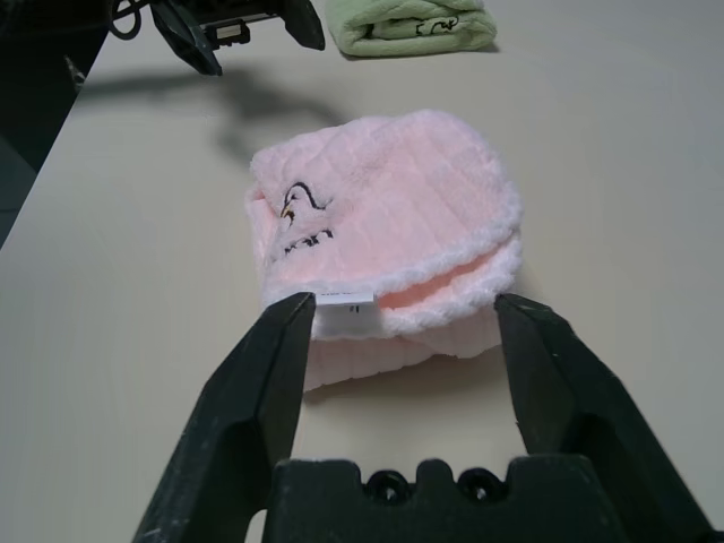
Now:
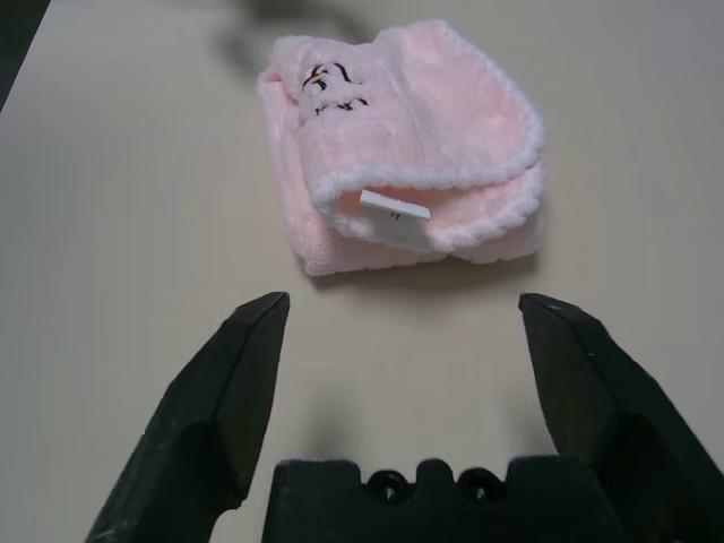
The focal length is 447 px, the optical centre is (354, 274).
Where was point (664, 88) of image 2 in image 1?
[634, 163]
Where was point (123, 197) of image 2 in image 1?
[114, 316]
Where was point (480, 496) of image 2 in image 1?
on the gripper
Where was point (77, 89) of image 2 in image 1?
[73, 208]
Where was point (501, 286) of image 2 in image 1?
[489, 384]
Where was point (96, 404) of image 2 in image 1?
out of view
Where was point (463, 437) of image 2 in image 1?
out of view
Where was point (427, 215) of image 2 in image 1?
moved
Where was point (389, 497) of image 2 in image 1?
on the gripper
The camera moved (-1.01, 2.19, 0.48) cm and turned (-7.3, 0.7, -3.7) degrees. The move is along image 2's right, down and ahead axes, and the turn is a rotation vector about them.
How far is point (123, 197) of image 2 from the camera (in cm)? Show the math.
Match in image 1: (114, 316)
Lens distortion: small
Corrected for the turn = (114, 316) rotated by (7.3, -0.7, 3.7) degrees = (107, 243)
Parallax in y = 243 - 197 = 46 px
Pixels from centre = 243 - 274 = -31 px
Depth = (focal length · move down - pixels from centre · move ahead) / parallax = (447 · 2.19 - (-31) · 0.48) / 46 = (978.93 - (-14.88)) / 46 = 993.81 / 46 = 21.6 cm
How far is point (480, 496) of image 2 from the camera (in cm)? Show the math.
Match in image 1: it moves with the camera, so can't triangulate
Depth by eye ≈ 6.4 cm
